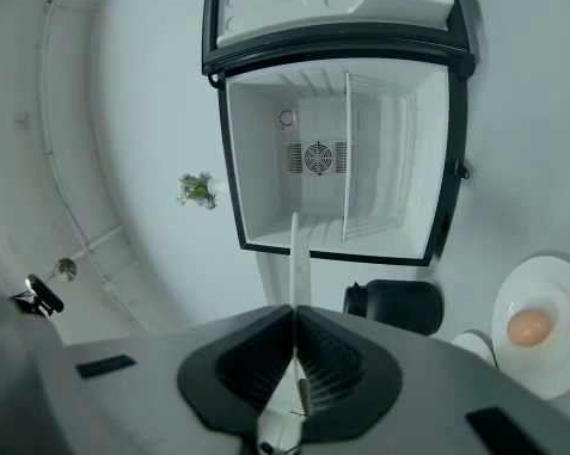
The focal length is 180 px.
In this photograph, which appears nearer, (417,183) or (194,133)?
(417,183)

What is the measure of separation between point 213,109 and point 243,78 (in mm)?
613

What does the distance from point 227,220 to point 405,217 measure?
0.917 meters

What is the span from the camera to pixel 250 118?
0.392 meters

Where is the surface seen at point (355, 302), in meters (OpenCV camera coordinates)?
(0.153, 0.168, 0.365)

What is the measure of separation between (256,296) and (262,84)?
130.0 cm

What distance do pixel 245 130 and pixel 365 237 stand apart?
0.387m

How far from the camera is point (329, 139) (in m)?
0.479

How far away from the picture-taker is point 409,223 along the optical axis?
397mm

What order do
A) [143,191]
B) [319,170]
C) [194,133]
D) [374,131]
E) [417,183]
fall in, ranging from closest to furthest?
1. [417,183]
2. [374,131]
3. [319,170]
4. [194,133]
5. [143,191]

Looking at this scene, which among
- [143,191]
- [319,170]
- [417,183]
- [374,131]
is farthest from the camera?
[143,191]

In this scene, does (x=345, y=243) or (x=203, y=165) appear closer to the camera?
(x=345, y=243)

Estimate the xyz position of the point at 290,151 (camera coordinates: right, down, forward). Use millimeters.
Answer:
(16, -238, 532)

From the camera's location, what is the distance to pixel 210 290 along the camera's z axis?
1497mm

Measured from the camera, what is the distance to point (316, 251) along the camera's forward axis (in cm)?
40.9

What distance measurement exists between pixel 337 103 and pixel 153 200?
142.1 cm

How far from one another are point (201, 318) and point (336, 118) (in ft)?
7.499

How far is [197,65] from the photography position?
2.211ft

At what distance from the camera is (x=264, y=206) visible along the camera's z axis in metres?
0.509

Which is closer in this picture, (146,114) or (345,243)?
(345,243)

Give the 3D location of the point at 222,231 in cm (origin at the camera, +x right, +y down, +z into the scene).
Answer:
(-39.0, 2.3, 110.9)

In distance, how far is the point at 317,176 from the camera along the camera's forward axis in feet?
1.763

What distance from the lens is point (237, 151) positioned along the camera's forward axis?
1.226ft
